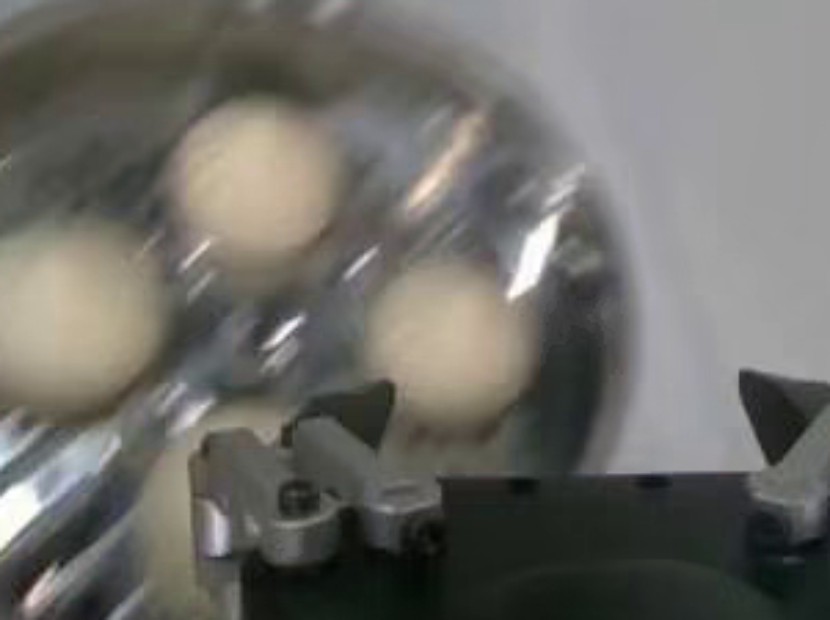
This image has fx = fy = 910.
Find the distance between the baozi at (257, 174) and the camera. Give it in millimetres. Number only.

399

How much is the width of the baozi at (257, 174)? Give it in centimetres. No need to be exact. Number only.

7

